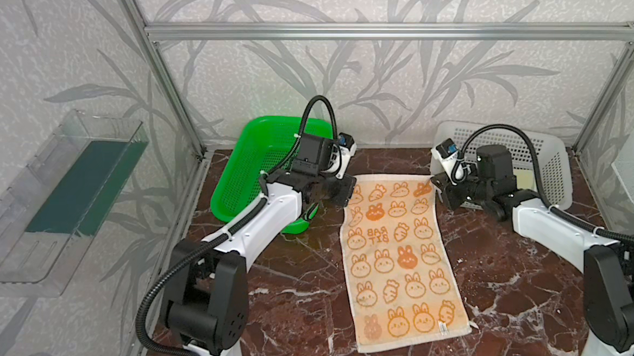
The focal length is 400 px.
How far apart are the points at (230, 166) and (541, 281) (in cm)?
84.4
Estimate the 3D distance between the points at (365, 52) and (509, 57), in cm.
37.9
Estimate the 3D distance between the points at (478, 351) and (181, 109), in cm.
99.1
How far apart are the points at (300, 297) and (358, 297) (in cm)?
13.4
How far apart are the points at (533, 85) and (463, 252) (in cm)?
51.6
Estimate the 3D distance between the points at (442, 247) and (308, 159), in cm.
45.5
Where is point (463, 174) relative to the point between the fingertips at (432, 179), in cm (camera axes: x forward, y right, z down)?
-10.9, 4.9, -0.9
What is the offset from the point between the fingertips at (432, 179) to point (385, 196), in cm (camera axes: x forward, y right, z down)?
2.8, -11.0, 4.1
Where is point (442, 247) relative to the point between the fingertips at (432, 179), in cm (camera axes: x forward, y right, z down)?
6.1, 3.5, 17.1
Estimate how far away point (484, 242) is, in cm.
103.1
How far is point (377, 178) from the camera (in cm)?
94.6
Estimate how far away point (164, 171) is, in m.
1.103
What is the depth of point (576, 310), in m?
0.914
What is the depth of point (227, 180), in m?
1.050
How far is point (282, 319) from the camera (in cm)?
89.9
